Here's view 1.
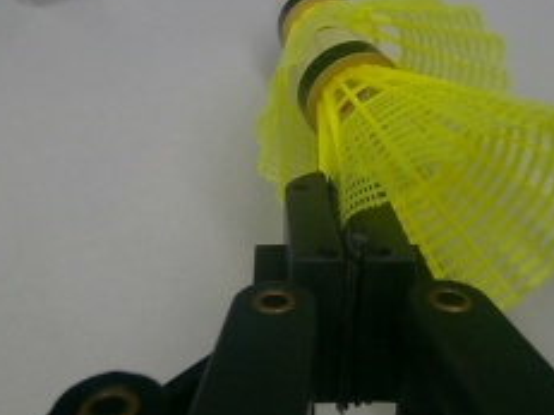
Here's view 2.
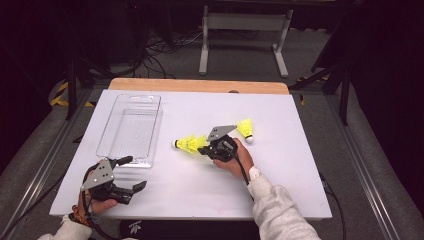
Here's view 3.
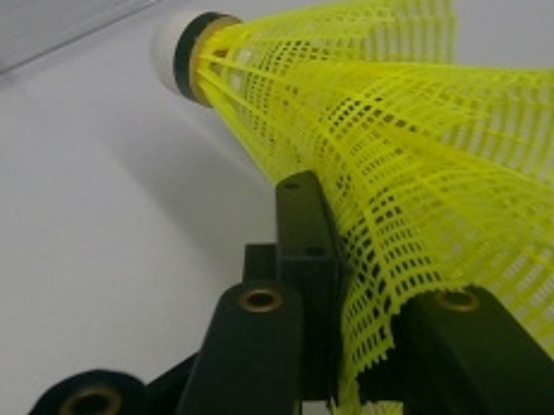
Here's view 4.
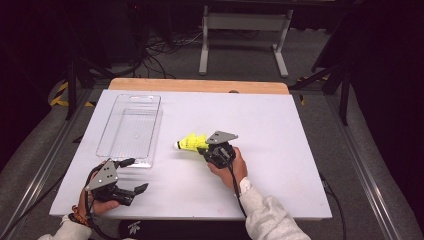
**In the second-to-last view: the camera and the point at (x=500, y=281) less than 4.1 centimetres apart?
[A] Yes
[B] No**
B

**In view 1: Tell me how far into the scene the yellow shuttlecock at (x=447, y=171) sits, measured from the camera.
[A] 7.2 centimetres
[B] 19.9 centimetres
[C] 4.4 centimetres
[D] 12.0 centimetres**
D

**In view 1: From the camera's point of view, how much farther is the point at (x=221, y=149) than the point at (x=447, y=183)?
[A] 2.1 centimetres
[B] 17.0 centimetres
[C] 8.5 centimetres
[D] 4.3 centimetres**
D

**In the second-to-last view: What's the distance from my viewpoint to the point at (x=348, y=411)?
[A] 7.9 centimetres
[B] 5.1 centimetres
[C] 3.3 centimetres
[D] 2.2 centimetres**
A

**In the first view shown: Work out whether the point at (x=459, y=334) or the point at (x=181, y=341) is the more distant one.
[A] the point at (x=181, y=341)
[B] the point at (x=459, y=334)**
A

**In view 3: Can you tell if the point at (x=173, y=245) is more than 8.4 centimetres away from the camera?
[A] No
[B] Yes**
B

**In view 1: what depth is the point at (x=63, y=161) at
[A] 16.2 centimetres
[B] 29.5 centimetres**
A

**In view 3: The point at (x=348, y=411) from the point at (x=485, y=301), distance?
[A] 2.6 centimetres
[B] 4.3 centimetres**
A

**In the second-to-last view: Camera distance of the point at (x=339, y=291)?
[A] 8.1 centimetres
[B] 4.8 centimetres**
A

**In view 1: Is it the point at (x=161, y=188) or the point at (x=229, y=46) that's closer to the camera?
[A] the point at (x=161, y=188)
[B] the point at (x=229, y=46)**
A

